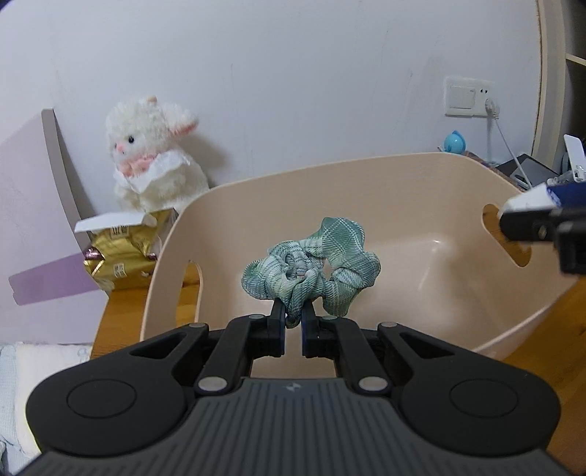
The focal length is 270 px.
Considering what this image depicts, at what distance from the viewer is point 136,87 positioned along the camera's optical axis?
360mm

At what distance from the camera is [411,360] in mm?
67

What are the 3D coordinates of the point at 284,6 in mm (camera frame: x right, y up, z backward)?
(-16, 378, -325)

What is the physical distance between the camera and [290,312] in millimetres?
137

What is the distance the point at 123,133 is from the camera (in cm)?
31.3

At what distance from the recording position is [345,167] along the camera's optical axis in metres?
0.254

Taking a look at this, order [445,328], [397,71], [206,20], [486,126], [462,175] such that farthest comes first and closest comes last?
[486,126], [397,71], [206,20], [462,175], [445,328]

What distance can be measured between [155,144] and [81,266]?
12.03 inches

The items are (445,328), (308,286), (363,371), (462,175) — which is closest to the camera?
(363,371)

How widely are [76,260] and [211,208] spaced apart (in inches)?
15.65

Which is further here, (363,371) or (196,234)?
(196,234)

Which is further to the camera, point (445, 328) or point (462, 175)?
point (462, 175)

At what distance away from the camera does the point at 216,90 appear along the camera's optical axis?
0.398 m

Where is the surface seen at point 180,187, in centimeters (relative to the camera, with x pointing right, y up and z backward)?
(-16.4, 7.5, -36.7)

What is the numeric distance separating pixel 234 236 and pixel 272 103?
10.95 inches

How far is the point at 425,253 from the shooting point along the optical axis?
296 millimetres

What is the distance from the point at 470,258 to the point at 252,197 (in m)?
0.245

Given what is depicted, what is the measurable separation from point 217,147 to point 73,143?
30.4 cm

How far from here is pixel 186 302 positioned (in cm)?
30.0

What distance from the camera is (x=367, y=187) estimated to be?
0.267 meters

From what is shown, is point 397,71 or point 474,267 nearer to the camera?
point 474,267

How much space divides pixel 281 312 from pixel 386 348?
0.196 feet

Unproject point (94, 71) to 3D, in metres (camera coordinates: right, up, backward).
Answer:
(-0.352, 0.295, -0.317)
